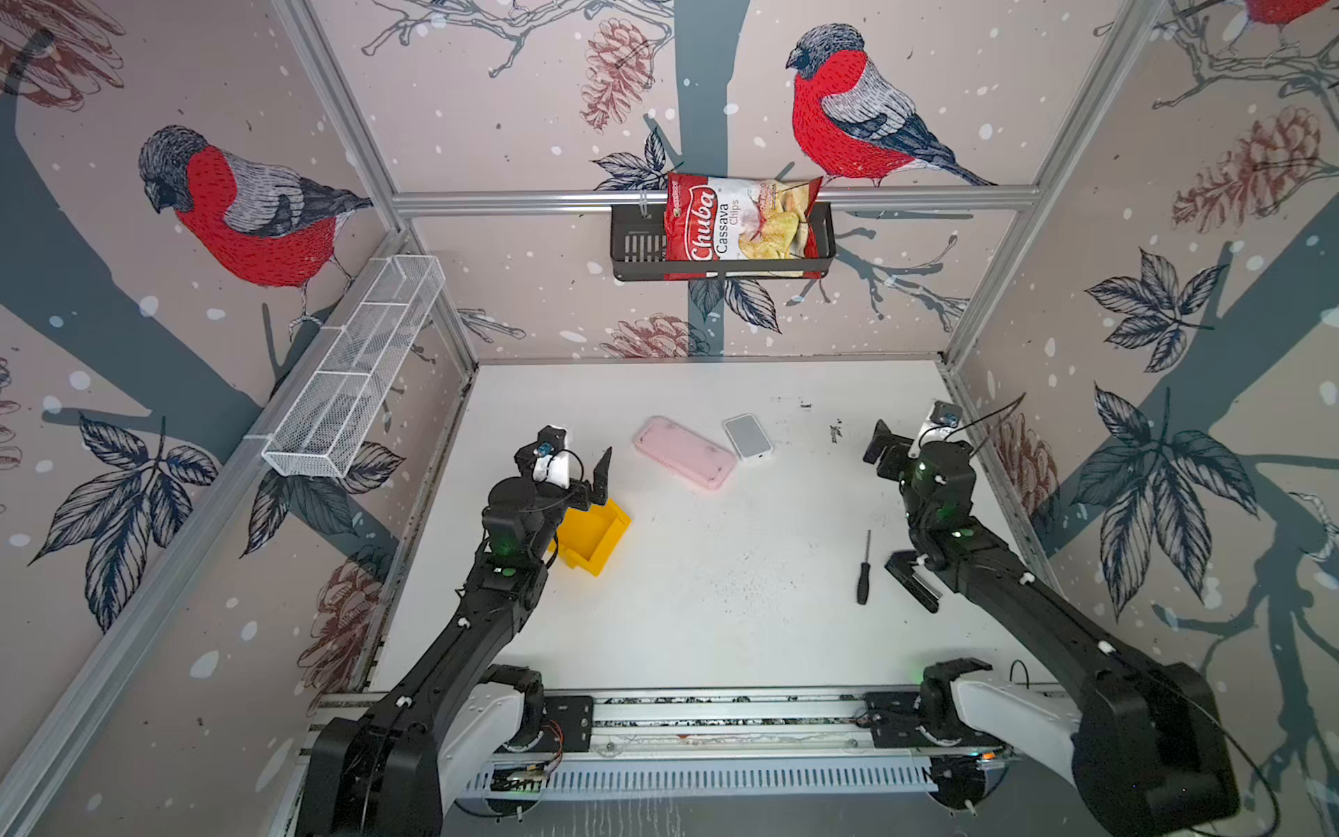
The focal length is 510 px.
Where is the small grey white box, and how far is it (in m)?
(748, 439), 1.062 m
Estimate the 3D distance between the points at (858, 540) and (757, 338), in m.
0.529
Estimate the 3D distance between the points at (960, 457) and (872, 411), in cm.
50.7
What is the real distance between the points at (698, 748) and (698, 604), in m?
0.205
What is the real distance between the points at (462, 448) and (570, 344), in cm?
35.0
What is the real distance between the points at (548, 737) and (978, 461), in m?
0.942
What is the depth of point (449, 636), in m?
0.522
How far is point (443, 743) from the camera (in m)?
0.454
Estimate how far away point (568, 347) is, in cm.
125.0
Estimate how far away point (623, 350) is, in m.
1.256
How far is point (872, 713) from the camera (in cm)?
75.4
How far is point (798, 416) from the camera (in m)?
1.121
